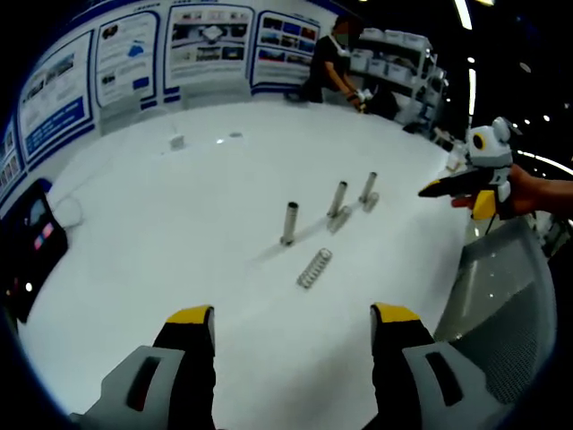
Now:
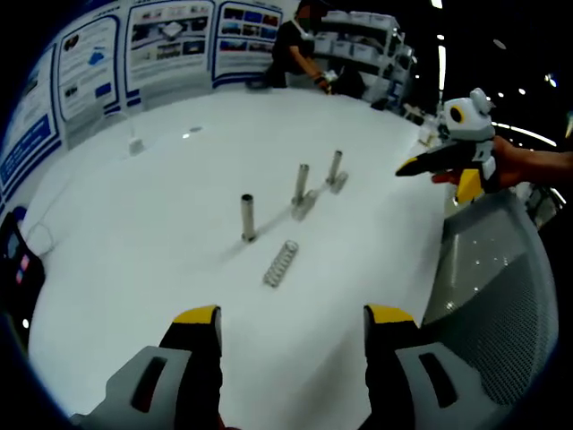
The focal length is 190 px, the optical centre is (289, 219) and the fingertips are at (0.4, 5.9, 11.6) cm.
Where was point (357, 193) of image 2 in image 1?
[387, 213]
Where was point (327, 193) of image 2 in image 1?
[359, 211]
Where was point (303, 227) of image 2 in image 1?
[337, 238]
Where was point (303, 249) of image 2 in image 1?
[335, 258]
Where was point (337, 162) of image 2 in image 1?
[372, 183]
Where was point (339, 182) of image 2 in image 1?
[372, 201]
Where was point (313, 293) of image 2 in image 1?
[341, 298]
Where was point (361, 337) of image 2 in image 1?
[369, 336]
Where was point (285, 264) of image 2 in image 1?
[318, 269]
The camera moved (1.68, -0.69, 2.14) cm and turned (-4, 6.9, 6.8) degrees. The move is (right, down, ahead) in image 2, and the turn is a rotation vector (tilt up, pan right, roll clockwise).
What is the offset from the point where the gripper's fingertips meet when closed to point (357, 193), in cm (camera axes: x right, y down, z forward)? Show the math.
Same point in image 1: (387, 213)
Lens distortion: small
Corrected for the turn = (387, 213) rotated by (4, -6.9, -6.8) degrees = (358, 191)
Disparity in y = 191 - 193 = -2 px, too small to triangulate
Depth ≈ 29.8 cm
Right of the camera ≈ 11.3 cm
Down from the camera ≈ -4.2 cm
From the fingertips = (right, down, depth) - fingertips = (11.3, -4.2, 29.8) - (0.4, 5.9, 11.6) = (10.9, -10.1, 18.2) cm
Between the fingers? no
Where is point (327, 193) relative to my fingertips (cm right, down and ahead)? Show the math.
Same point in image 1: (359, 211)
Lens distortion: small
Corrected for the turn = (359, 211) rotated by (4, -6.9, -6.8) degrees = (332, 192)
Disparity in x = 332 - 327 = 5 px, too small to triangulate
Depth ≈ 28.6 cm
Right of the camera = (x - centre x) · depth / focal length = (327 - 289) · 28.6 / 190 = 5.7 cm
Down from the camera = (y - centre y) · depth / focal length = (193 - 219) · 28.6 / 190 = -3.9 cm
From the fingertips = (right, down, depth) - fingertips = (5.7, -3.9, 28.6) - (0.4, 5.9, 11.6) = (5.3, -9.8, 17.0) cm
Between the fingers? no
